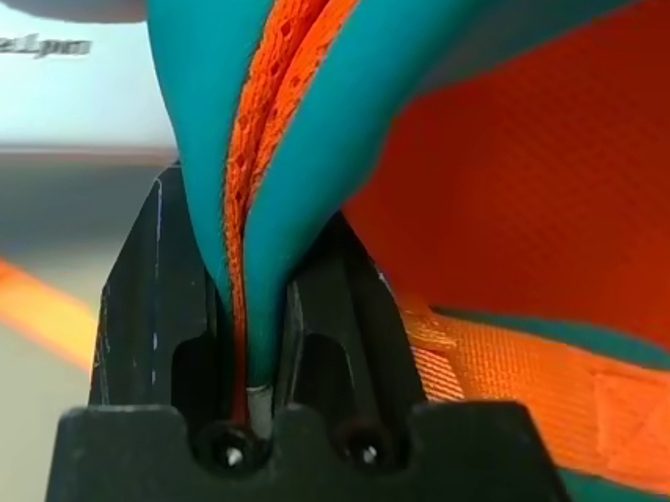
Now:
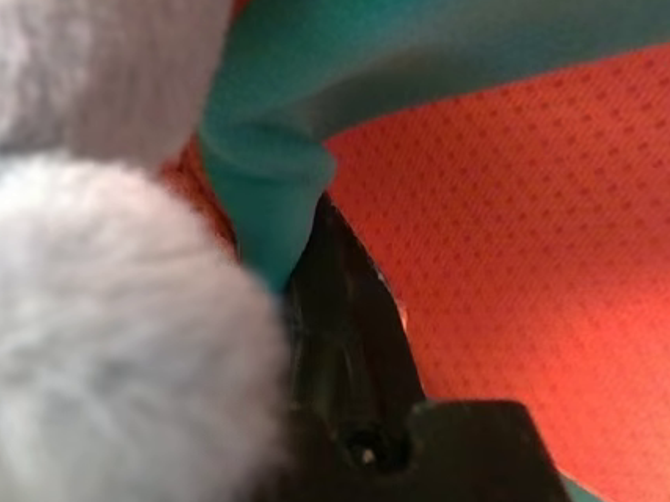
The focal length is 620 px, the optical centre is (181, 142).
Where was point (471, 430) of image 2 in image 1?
on the gripper
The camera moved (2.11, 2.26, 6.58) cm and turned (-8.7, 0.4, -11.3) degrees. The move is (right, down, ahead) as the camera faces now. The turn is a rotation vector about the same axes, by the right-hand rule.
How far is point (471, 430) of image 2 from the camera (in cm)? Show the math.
Same point in image 1: it moves with the camera, so can't triangulate
Depth by eye ≈ 6.2 cm
